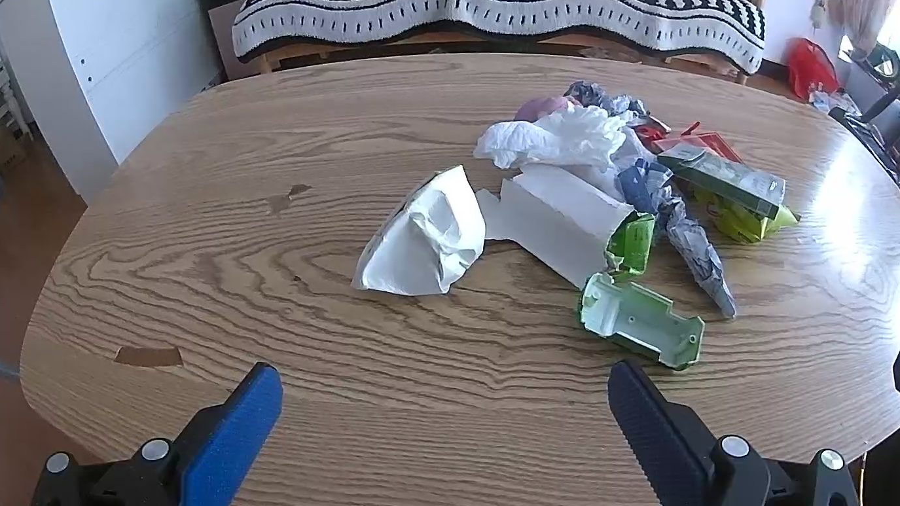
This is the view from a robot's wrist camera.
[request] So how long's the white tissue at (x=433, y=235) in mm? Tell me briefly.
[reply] From one end to the other, the white tissue at (x=433, y=235) is roughly 76 mm.
